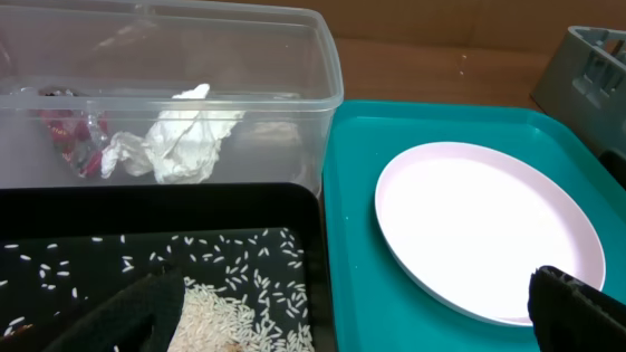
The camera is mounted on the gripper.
Q1. For alignment with the round plate at (480, 219), what lateral step should the arm take?
A1. 10.8 centimetres to the right

Q2. I need to center on the white tissue at (176, 150). Shift left or right?
A2. Left

